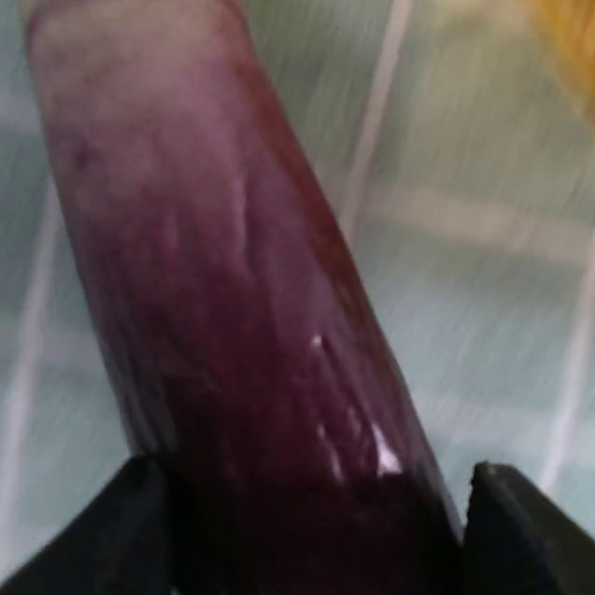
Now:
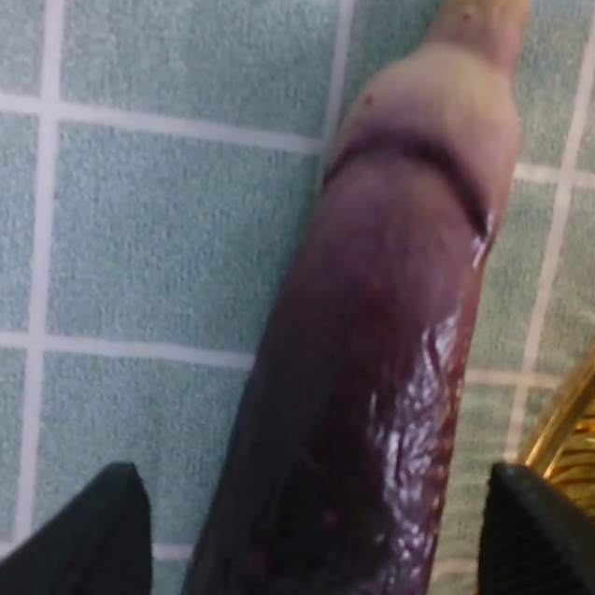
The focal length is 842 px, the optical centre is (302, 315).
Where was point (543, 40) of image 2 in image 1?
out of view
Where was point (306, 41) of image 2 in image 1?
out of view
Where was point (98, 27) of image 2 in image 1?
out of view
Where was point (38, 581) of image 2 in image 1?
on the gripper
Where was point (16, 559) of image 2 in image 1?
on the gripper
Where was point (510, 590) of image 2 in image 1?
on the gripper
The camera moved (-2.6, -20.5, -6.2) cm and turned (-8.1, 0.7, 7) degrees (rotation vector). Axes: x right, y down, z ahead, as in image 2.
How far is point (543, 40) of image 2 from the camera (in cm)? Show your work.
Same point in image 1: out of view, so can't triangulate
Estimated depth ≈ 14.9 cm
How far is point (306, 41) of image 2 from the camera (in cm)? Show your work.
Same point in image 1: out of view, so can't triangulate
Estimated depth ≈ 14.2 cm
